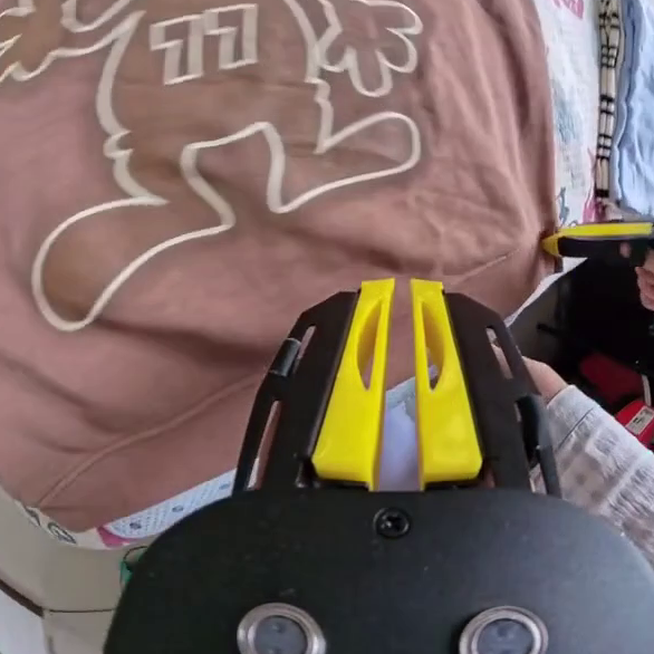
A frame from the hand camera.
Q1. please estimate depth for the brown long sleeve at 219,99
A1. 134 millimetres

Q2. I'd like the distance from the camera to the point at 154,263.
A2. 158 millimetres

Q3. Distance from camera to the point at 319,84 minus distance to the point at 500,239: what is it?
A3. -74 millimetres

